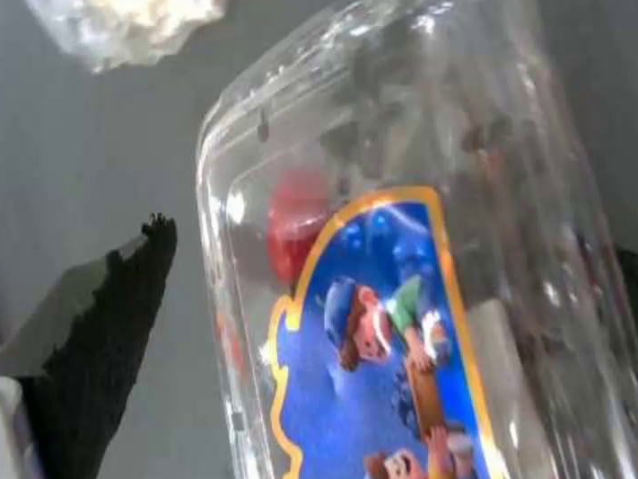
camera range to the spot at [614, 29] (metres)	0.117
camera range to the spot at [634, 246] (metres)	0.113
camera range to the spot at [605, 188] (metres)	0.116
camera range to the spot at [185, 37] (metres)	0.180
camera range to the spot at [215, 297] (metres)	0.172
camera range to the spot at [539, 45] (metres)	0.124
